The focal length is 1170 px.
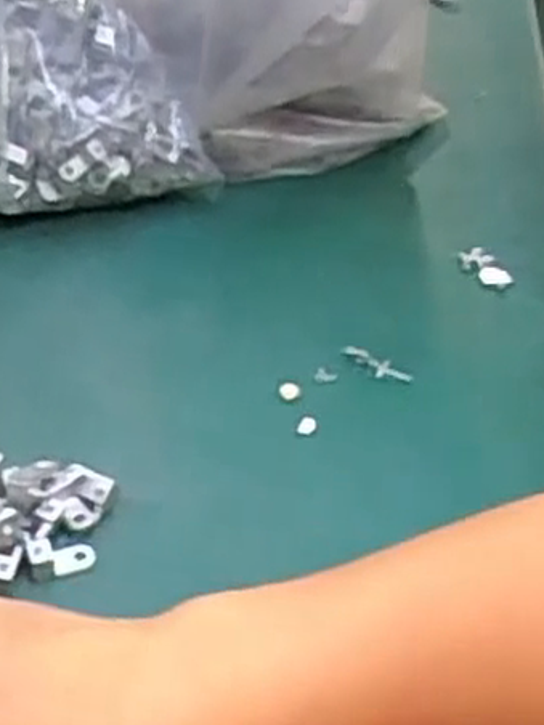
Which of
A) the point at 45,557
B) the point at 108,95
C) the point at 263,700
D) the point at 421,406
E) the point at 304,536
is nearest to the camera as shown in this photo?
the point at 263,700

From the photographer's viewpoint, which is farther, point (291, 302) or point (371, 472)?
point (291, 302)

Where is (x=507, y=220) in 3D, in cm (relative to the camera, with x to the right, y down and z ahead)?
(11.9, -7.2, 60.0)

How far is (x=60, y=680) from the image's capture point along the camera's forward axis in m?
0.280

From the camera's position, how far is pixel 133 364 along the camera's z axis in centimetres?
48.9

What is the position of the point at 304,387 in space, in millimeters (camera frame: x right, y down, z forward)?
(13, 10, 493)

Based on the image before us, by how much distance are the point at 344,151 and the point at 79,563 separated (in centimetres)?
30.7

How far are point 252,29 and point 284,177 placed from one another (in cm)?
8.3

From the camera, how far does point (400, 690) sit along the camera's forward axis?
0.997 ft

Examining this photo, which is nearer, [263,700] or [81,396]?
[263,700]

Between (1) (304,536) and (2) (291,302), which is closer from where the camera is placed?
(1) (304,536)

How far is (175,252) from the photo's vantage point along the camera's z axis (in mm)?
554

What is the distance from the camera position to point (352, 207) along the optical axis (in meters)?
0.609

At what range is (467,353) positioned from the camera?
52.9cm

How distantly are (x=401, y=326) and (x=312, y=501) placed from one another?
0.120 meters

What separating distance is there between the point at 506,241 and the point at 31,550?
11.79 inches

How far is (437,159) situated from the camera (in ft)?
2.104

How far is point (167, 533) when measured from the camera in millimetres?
434

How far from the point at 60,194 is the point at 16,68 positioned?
66 millimetres

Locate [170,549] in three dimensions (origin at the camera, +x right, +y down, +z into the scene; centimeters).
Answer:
(-3.7, 6.8, 42.9)

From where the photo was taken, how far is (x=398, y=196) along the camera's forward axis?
61.7 centimetres

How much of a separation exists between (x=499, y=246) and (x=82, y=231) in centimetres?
20.5

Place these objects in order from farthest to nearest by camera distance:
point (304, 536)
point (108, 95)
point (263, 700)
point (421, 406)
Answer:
point (108, 95) → point (421, 406) → point (304, 536) → point (263, 700)
